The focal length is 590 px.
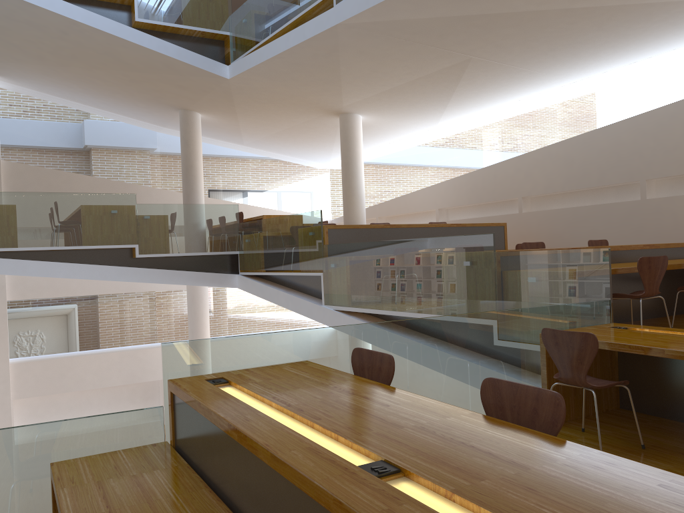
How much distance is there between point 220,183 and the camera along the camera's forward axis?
47.3 feet

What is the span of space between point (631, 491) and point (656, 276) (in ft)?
12.6

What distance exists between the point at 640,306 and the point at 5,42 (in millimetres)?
10331

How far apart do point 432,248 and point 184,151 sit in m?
7.61

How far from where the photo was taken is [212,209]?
948cm

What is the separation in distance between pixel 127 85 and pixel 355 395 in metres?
10.2

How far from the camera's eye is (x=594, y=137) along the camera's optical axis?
860 cm

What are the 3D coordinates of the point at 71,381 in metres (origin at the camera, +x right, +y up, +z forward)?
(-5.71, -2.64, 12.49)

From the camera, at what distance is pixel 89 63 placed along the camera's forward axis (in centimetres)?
1012

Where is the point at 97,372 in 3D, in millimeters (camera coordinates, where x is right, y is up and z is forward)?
(-5256, -2495, 12752)

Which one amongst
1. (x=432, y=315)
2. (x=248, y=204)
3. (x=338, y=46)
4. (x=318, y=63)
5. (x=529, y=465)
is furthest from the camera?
(x=248, y=204)

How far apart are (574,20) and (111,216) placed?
22.0 ft

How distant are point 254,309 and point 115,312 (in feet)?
10.8

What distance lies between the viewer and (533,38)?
728cm

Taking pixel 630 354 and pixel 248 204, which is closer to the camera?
pixel 630 354

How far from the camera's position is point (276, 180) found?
15.1 metres

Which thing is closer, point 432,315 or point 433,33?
point 432,315

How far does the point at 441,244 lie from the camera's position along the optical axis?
18.9 ft

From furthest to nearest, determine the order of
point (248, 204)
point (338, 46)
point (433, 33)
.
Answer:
1. point (248, 204)
2. point (338, 46)
3. point (433, 33)

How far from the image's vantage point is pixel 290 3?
8022mm

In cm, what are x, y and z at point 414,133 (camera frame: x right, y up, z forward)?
(150, 253, 1225)

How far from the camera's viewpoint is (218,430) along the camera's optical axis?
2.24 m

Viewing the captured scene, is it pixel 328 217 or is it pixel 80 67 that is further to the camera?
pixel 328 217
